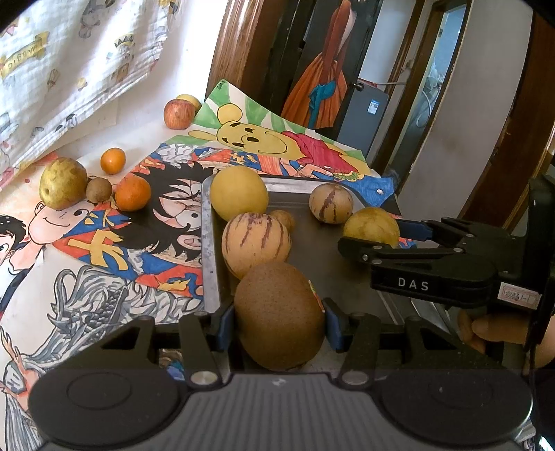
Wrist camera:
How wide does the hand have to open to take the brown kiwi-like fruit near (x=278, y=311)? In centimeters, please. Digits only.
4.5
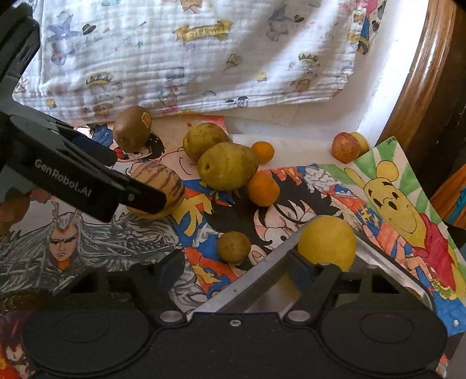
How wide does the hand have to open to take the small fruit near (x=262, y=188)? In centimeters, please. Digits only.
3.6
